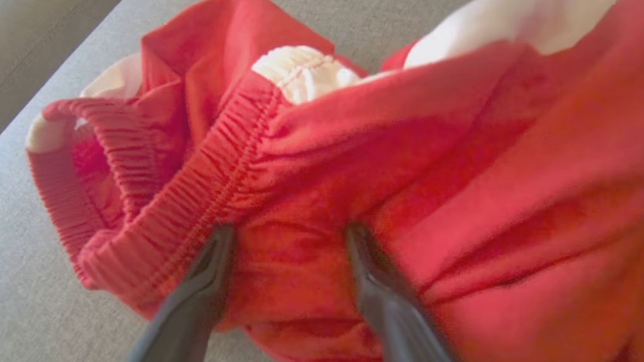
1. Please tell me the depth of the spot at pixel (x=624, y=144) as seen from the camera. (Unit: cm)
7.4 centimeters
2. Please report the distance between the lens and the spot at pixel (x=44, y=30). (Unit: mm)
332 millimeters
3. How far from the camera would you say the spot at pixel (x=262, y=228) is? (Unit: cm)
9.4 centimeters
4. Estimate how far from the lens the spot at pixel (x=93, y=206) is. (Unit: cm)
11.5 centimeters
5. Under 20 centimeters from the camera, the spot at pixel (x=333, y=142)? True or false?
true
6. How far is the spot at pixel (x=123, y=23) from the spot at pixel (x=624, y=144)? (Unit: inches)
10.6 inches
